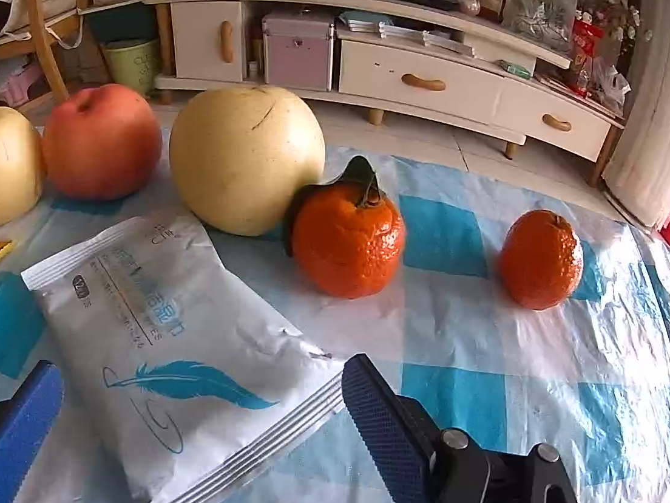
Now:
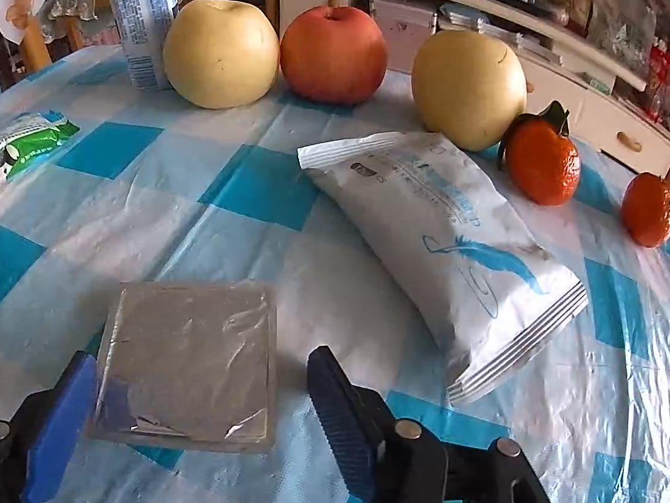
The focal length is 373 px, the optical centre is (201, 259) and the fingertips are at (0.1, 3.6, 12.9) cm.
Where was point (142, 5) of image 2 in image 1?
out of view
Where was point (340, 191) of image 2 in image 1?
[51, 318]
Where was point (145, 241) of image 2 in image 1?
out of view
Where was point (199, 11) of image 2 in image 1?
out of view
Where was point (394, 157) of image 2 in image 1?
[109, 265]
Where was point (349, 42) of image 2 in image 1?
[93, 136]
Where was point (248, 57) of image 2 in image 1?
out of view
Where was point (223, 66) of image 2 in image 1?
out of view
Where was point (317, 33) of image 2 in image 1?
[64, 131]
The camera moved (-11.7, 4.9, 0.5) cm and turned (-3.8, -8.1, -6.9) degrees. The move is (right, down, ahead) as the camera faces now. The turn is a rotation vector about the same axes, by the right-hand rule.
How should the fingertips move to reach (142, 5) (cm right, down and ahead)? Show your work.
In image 1: out of view, so can't triangulate
Estimated depth ≈ 22.1 cm
Right of the camera ≈ -4.2 cm
Down from the camera ≈ -18.4 cm
From the fingertips = (right, down, depth) − fingertips = (-4.2, -18.4, 22.1) − (0.1, 3.6, 12.9) = (-4.3, -22.0, 9.2) cm
If I closed now, would that point be between the fingertips? no
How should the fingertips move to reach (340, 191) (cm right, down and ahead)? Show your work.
In image 1: (51, 318)
Lens distortion: too large to triangulate
Estimated depth ≈ 16.2 cm
Right of the camera ≈ 6.4 cm
Down from the camera ≈ -3.2 cm
From the fingertips = (right, down, depth) − fingertips = (6.4, -3.2, 16.2) − (0.1, 3.6, 12.9) = (6.3, -6.8, 3.3) cm
If I closed now, would that point be between the fingertips? no
